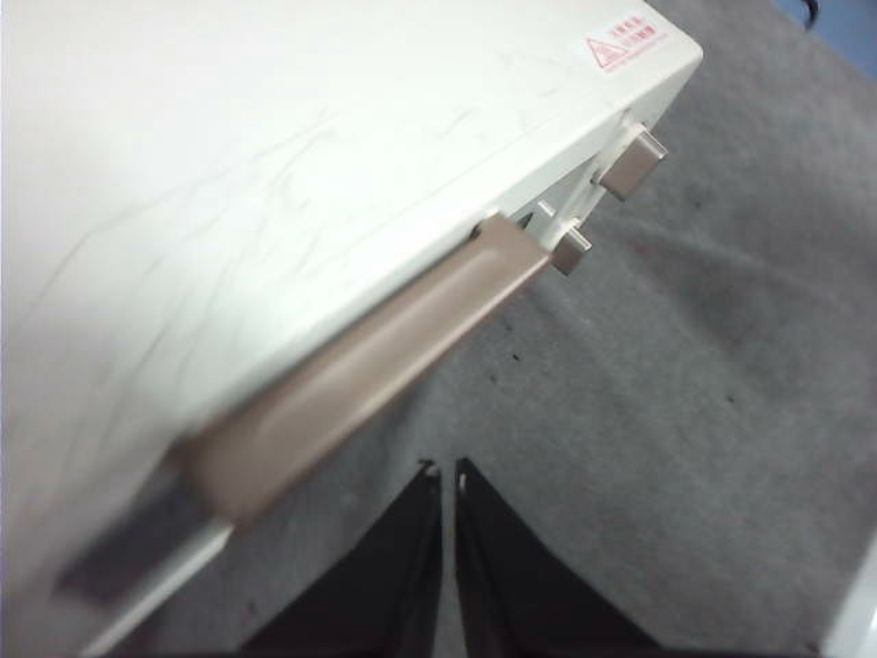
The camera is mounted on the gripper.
Query: Sanity check: how long is the handle located at (241, 462) really? Round it. Tell me briefly.
Result: Roughly 14 centimeters.
Query: Need depth of the handle located at (241, 462) from the camera. Round it. Tell me briefly.
Result: It's about 17 centimeters away.
